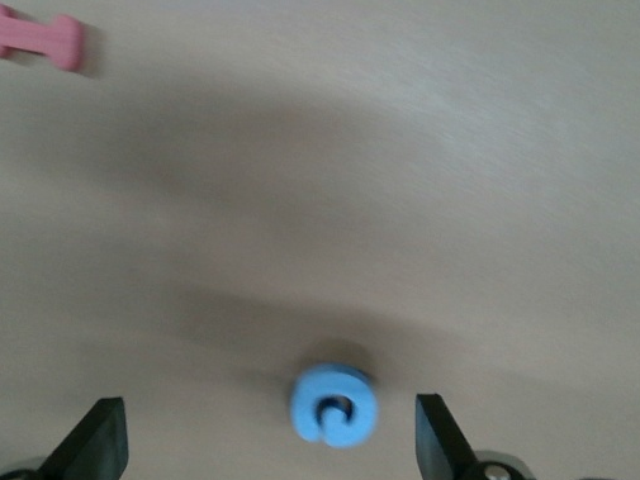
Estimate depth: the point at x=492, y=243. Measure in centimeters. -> ~17.6 cm.
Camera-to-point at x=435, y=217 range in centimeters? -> ~17.4 cm.
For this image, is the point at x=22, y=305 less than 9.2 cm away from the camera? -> No.
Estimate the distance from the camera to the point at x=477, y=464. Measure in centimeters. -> ~11.4 cm.
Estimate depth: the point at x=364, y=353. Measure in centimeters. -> ~18.6 cm.
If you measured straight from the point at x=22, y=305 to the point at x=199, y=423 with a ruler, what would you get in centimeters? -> ~8.1 cm.
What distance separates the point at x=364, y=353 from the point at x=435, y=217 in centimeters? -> ~5.7 cm.
